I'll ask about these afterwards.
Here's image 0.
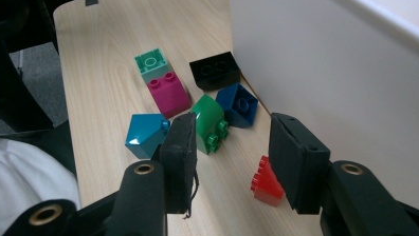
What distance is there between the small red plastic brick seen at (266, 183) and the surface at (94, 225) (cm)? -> 12.8cm.
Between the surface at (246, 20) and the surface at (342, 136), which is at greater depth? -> The surface at (246, 20).
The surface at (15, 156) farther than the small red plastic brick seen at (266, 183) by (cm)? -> 10.7cm.
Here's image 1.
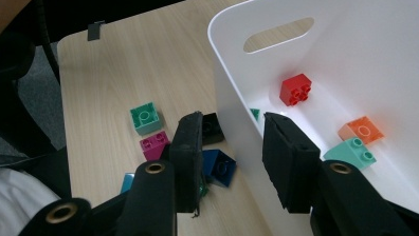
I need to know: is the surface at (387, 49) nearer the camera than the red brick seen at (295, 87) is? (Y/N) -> Y.
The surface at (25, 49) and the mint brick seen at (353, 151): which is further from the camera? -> The surface at (25, 49).
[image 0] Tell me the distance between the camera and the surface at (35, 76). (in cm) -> 124.6cm.
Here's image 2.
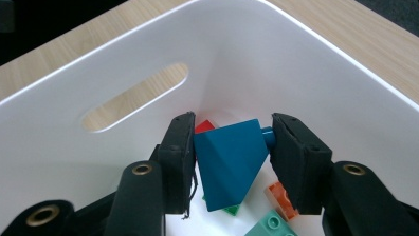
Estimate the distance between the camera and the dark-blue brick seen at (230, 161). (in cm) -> 9.1cm.
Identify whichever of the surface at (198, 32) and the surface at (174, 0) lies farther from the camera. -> The surface at (174, 0).
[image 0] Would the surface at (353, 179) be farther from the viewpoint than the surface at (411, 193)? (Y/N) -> N.
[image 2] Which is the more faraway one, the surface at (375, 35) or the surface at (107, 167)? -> The surface at (375, 35).
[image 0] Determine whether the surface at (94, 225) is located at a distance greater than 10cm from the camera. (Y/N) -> N.
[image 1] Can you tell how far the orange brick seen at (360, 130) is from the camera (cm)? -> 26.0cm.
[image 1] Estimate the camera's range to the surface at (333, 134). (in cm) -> 28.0cm.
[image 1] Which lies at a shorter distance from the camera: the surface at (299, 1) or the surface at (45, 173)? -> The surface at (299, 1).
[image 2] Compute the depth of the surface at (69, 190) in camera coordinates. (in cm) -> 16.3cm.
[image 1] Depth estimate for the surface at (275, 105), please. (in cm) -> 30.9cm.
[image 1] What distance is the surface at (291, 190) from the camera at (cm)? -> 7.5cm.
